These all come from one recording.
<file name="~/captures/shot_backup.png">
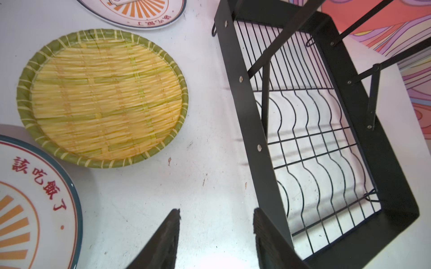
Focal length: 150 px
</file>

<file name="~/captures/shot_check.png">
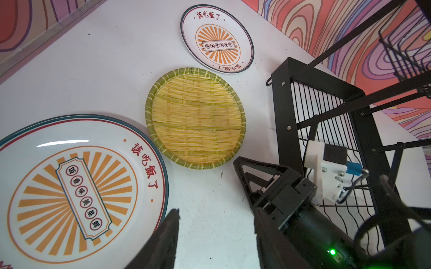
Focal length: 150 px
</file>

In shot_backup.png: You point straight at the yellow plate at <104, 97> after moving 6 inches to the left and 1 inch up.
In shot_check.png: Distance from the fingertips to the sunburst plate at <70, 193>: 8 inches.
